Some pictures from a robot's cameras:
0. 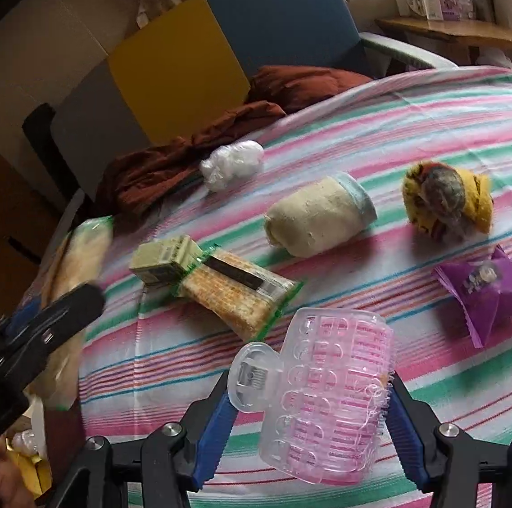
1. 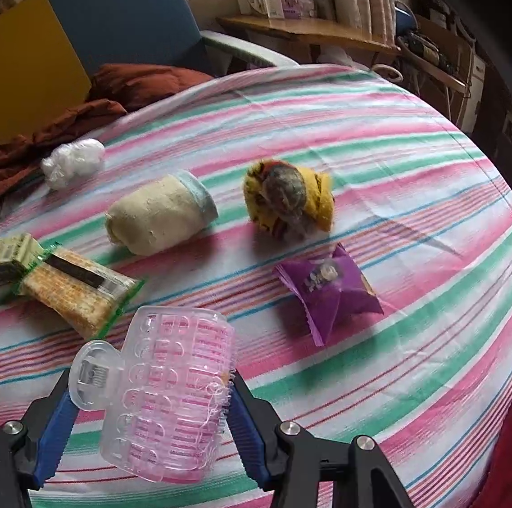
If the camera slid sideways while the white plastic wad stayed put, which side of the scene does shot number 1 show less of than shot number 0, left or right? left
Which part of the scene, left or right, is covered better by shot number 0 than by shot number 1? left
